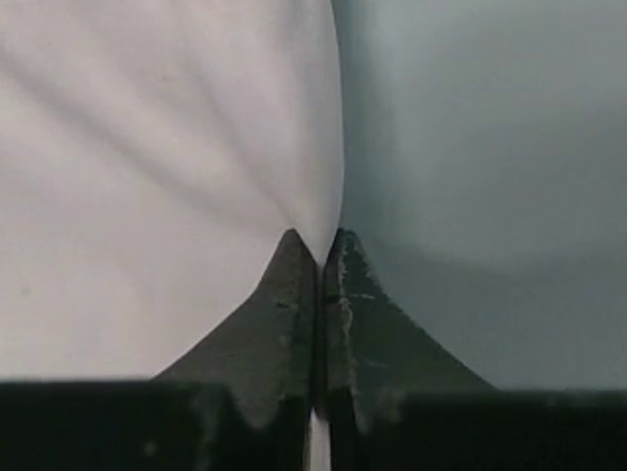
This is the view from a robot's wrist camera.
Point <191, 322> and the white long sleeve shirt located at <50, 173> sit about 5 centimetres from each other.
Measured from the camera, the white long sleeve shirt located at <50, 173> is 17 centimetres away.
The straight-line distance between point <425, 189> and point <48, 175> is 8 centimetres.
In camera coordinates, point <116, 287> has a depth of 17 centimetres.
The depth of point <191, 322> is 17 centimetres.
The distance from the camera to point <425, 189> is 14 centimetres.
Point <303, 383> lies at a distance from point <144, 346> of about 10 centimetres.
